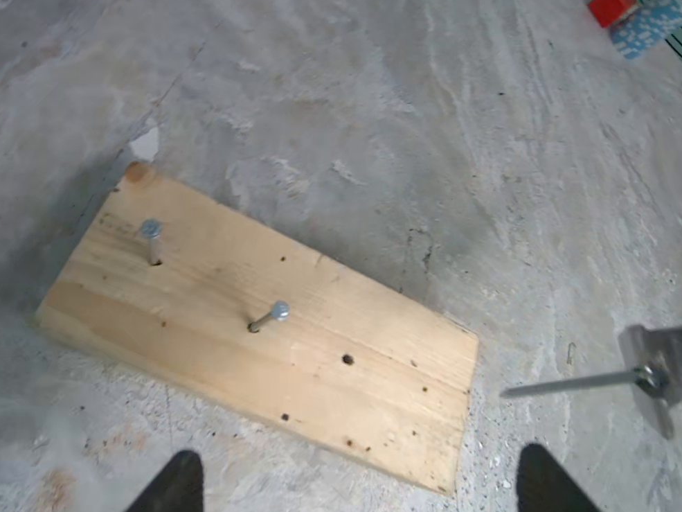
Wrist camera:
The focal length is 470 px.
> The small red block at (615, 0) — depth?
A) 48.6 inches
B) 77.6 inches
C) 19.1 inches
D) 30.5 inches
C
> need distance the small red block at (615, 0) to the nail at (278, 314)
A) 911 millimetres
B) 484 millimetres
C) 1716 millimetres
B
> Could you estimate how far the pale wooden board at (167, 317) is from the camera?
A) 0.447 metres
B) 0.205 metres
B
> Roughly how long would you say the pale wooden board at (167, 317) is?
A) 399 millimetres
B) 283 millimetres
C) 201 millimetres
C
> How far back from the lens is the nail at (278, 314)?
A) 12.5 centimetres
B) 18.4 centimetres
B
